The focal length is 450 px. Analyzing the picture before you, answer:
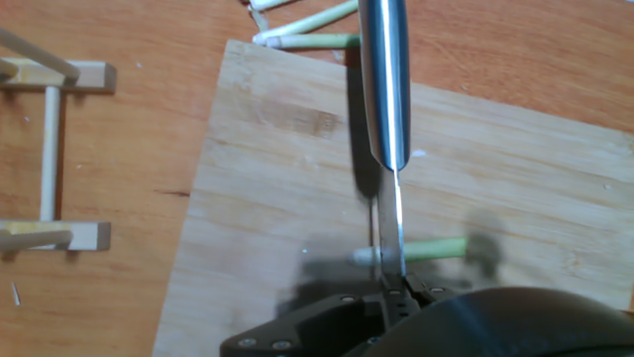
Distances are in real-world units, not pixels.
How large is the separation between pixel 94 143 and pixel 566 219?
1.151ft

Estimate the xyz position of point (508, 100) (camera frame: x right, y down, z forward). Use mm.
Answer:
(143, -62, 348)

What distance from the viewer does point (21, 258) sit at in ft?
1.075

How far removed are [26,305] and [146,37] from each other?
21.6 cm

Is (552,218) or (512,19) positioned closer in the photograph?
(552,218)

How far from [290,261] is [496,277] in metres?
0.148

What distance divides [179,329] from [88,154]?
0.145 m

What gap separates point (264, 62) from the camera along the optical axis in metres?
0.325

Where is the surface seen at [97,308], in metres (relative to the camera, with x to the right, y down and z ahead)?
(-0.164, 0.093, 0.328)

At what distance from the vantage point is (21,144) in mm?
332

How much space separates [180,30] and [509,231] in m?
0.286

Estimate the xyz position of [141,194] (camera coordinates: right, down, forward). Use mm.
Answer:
(-135, 11, 333)

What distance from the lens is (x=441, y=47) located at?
349mm

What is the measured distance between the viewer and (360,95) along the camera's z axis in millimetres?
326

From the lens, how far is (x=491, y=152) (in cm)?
32.8

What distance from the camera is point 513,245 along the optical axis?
0.325m

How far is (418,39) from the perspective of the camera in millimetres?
348

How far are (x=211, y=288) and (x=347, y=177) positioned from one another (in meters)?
0.124

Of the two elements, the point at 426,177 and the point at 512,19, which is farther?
the point at 512,19

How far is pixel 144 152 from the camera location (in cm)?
33.5
